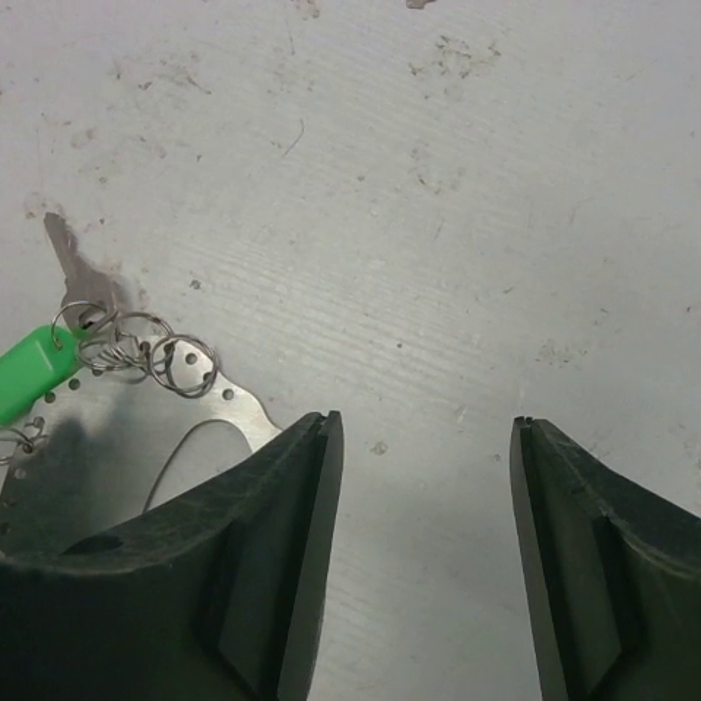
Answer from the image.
Decreasing the gripper's distance from the silver key near column 94, row 288 requires a lateral move to the left.
From the camera's view, the green-tagged key near column 34, row 365 is located, with respect to the hand, on the left.
